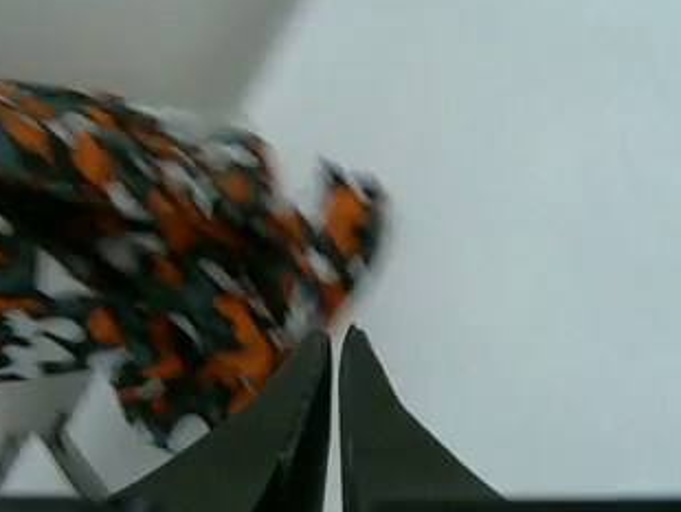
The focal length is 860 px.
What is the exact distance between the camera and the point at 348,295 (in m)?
0.608

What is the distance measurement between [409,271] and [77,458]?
1.292ft

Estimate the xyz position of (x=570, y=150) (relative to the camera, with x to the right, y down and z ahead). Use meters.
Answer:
(0.147, -0.067, 0.544)

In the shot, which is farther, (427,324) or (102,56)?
(102,56)

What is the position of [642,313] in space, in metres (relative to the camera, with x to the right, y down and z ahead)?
(0.172, 0.033, 0.482)

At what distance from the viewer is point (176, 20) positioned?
833mm

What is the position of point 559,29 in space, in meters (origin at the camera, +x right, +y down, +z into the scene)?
(0.149, -0.154, 0.576)

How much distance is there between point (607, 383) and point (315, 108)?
347mm

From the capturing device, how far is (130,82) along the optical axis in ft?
2.708

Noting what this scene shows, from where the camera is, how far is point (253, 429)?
99 millimetres

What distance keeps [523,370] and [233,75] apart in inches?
19.98

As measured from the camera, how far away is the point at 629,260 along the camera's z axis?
496 mm

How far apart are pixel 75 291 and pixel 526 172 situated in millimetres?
292

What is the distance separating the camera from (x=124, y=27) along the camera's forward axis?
2.628 ft

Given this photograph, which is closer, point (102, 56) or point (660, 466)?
point (660, 466)

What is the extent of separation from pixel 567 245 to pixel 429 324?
109 mm

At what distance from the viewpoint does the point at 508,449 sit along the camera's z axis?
513 mm

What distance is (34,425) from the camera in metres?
0.876

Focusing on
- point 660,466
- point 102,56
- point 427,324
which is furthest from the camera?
point 102,56

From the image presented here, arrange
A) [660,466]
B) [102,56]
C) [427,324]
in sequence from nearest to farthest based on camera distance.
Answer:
[660,466] → [427,324] → [102,56]

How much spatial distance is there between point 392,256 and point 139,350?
208mm

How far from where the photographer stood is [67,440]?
2.684 feet
